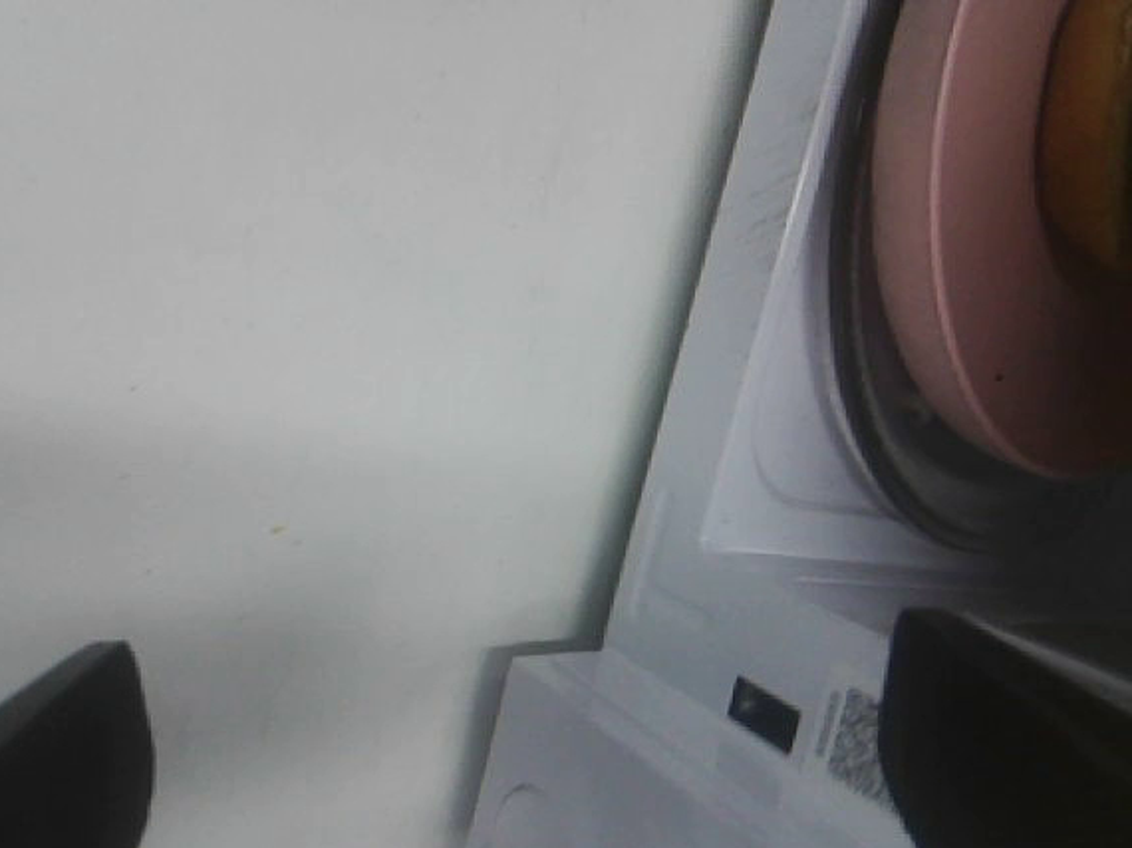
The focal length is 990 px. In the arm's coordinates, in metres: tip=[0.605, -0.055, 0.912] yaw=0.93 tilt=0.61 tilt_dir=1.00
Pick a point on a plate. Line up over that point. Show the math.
Plate: pixel (991, 261)
Spot straight below the gripper: (129, 408)
Error right in the image ≈ 0.255 m
Error up in the image ≈ 0.022 m
Image right, in the arm's axes = (cos(yaw), sin(yaw)) = (cos(0.93), sin(0.93)) = (0.598, 0.802)
Image up, in the arm's axes = (-sin(yaw), cos(yaw)) = (-0.802, 0.598)
Move = error right × image right + error up × image up = 0.255 × (0.598, 0.802) + 0.022 × (-0.802, 0.598) = (0.135, 0.218) m
Target = tip + move = (0.605, -0.055) + (0.135, 0.218) = (0.740, 0.163) m
Distance to move = √(0.135² + 0.218²) = 0.256 m
Lined up before the move (within 0.02 m)? 0.256 ≥ 0.02, so no
